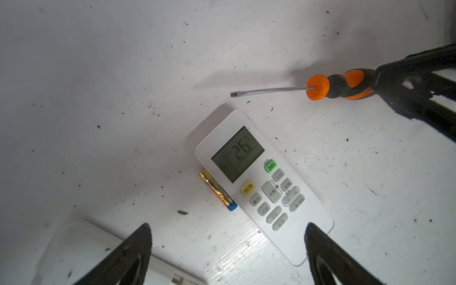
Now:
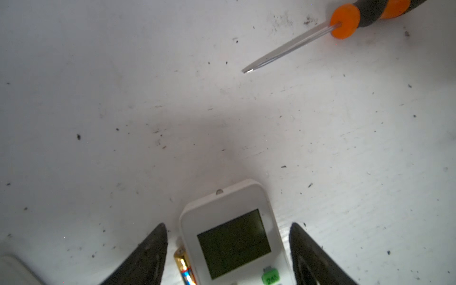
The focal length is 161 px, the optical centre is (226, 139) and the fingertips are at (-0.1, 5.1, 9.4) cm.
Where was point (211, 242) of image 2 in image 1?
[222, 159]
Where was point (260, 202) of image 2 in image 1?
[244, 120]
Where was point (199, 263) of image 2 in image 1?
[219, 175]
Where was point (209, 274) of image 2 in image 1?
[229, 180]
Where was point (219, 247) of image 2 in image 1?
[229, 161]
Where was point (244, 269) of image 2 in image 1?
[251, 168]
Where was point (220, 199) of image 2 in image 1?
[216, 129]
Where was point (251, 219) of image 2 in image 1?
[243, 135]
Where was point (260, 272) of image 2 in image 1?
[262, 165]
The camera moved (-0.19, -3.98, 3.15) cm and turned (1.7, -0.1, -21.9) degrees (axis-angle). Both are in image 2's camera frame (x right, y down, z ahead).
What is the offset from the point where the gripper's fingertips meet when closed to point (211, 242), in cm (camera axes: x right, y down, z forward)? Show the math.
Same point in image 1: (222, 159)
Lens distortion: small
Without the rotation = (222, 159) rotated by (-1.7, 0.1, 21.9) degrees = (214, 161)
Shift in y = 161 - 242 = -81 px
Pixels from centre = 161 - 139 = 22 px
Depth = (focal length * move down - pixels from centre * move ahead) / shift = (161 * (-3.98) - 22 * 3.15) / (-81) = (-640.78 - 69.3) / (-81) = -710.08 / (-81) = 8.8 cm
Right of the camera ≈ -0.8 cm
Down from the camera ≈ 5.3 cm
Offset = (right, down, depth) - fingertips = (-0.8, 5.3, 8.8) - (-0.1, 5.1, 9.4) = (-0.7, 0.2, -0.6) cm
Would closing now pinch that exact spot? yes
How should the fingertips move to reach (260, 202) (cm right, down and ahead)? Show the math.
Same point in image 1: (244, 120)
Lens distortion: small
Without the rotation = (244, 120) rotated by (-1.7, 0.1, 21.9) degrees = (249, 133)
Shift in y = 133 - 202 = -69 px
Pixels from centre = 133 - 139 = -6 px
Depth = (focal length * move down - pixels from centre * move ahead) / shift = (161 * (-3.98) - (-6) * 3.15) / (-69) = (-640.78 - (-18.9)) / (-69) = -621.88 / (-69) = 9.0 cm
Right of the camera ≈ 1.9 cm
Down from the camera ≈ 3.3 cm
Offset = (right, down, depth) - fingertips = (1.9, 3.3, 9.0) - (-0.1, 5.1, 9.4) = (2.0, -1.8, -0.4) cm
Would closing now pinch that exact spot? maybe
